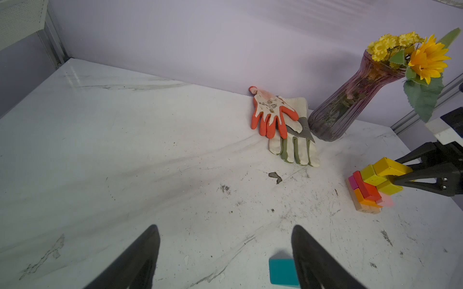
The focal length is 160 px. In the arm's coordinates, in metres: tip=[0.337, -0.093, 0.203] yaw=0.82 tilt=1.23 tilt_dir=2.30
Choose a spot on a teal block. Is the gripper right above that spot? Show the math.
Teal block: at (283, 274)
Spot straight below the gripper: (192, 277)
Gap right in the image ≈ 0.131 m
Gap up in the image ≈ 0.003 m
Image right, in the arm's axes = (cos(yaw), sin(yaw)) = (cos(0.82), sin(0.82)) = (0.682, 0.731)
Image up, in the arm's axes = (-sin(yaw), cos(yaw)) = (-0.731, 0.682)
Move = gap right × image right + gap up × image up = 0.131 × (0.682, 0.731) + 0.003 × (-0.731, 0.682) = (0.087, 0.098) m
Target = tip + move = (0.337, -0.093) + (0.087, 0.098) = (0.424, 0.005) m
Distance to move = √(0.087² + 0.098²) = 0.131 m
Lined up (within 0.02 m)? 0.131 ≥ 0.02, so no
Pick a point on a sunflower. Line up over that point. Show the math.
Sunflower: at (420, 65)
Spot straight below the gripper: (192, 277)
Gap right in the image ≈ 0.342 m
Gap up in the image ≈ 0.263 m
Image right, in the arm's axes = (cos(yaw), sin(yaw)) = (cos(0.82), sin(0.82)) = (0.682, 0.731)
Image up, in the arm's axes = (-sin(yaw), cos(yaw)) = (-0.731, 0.682)
Move = gap right × image right + gap up × image up = 0.342 × (0.682, 0.731) + 0.263 × (-0.731, 0.682) = (0.041, 0.429) m
Target = tip + move = (0.337, -0.093) + (0.041, 0.429) = (0.378, 0.336) m
Distance to move = √(0.041² + 0.429²) = 0.431 m
Lined up before moving (within 0.02 m)? 0.431 ≥ 0.02, so no
